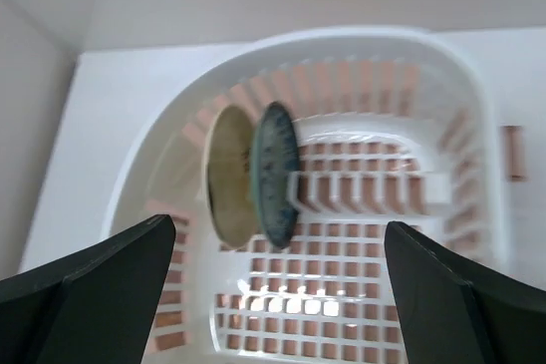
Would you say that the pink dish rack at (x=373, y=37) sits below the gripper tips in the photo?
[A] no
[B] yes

[A] no

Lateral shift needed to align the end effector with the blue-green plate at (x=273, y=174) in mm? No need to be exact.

15 mm left

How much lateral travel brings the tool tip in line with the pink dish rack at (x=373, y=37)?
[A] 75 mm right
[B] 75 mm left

[A] 75 mm right

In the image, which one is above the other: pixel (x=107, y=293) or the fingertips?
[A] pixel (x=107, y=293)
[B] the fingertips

[B] the fingertips

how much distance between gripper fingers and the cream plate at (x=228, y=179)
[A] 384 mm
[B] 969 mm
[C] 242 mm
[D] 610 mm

[C] 242 mm

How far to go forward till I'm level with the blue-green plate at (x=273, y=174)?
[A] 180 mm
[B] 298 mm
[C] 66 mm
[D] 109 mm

[A] 180 mm

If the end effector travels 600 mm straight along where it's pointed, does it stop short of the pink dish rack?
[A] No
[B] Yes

[A] No

